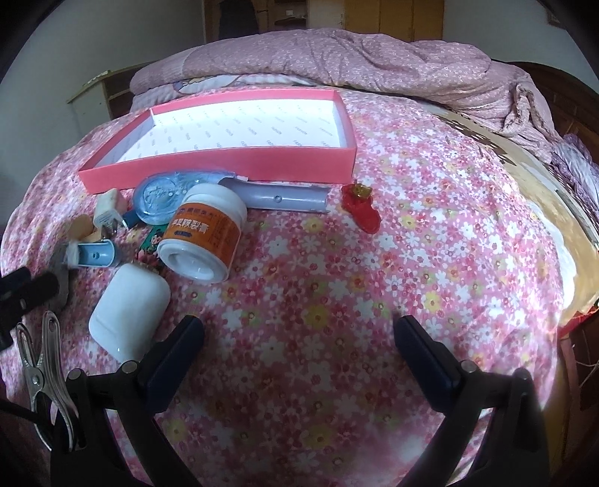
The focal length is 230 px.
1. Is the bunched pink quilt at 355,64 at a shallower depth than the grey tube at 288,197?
no
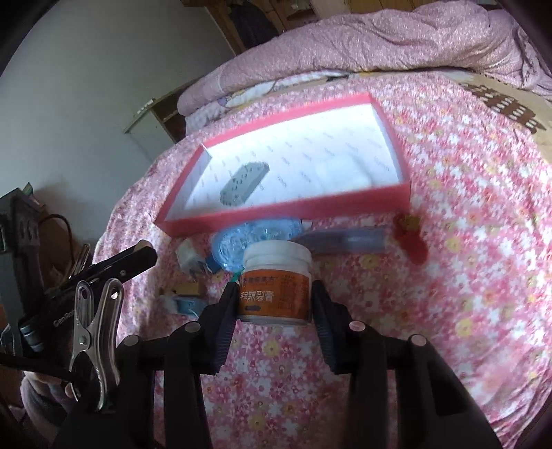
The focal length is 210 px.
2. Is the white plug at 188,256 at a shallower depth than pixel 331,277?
no
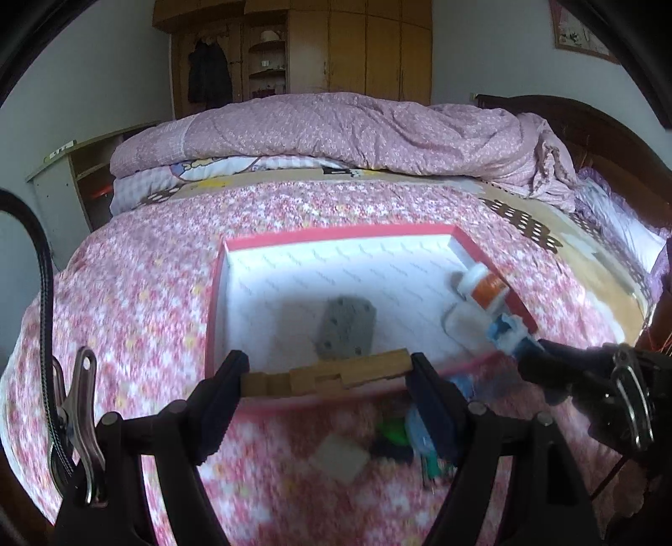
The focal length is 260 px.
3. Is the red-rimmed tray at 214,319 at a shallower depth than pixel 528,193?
yes
